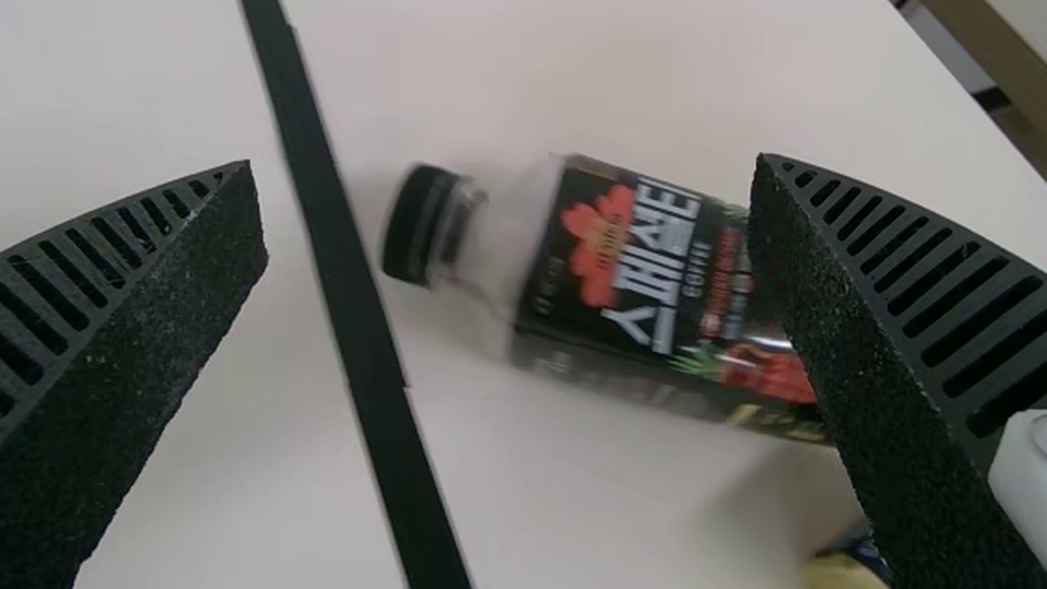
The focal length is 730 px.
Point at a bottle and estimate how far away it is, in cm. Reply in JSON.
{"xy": [616, 273], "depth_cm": 22.6}
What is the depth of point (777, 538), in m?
0.241
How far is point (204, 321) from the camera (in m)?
0.102
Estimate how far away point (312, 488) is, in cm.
23.3
